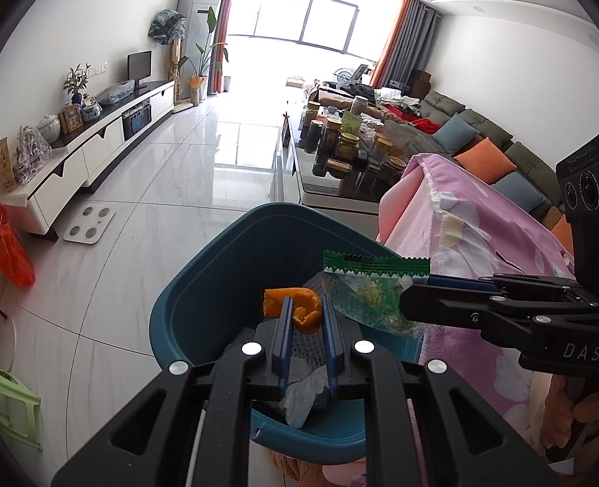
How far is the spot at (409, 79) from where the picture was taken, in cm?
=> 265.7
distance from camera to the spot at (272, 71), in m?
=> 3.660
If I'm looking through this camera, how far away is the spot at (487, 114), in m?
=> 1.634
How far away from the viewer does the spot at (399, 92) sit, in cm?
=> 235.6
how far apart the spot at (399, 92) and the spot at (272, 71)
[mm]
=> 2581
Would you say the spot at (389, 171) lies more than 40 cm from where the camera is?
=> yes
